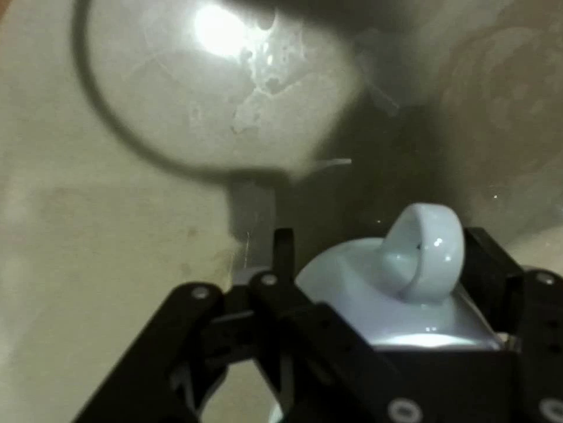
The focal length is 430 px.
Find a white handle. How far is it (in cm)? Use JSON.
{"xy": [422, 281], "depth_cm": 12.9}
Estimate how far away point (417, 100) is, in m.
0.167
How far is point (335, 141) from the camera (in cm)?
17.3
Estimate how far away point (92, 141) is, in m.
0.170
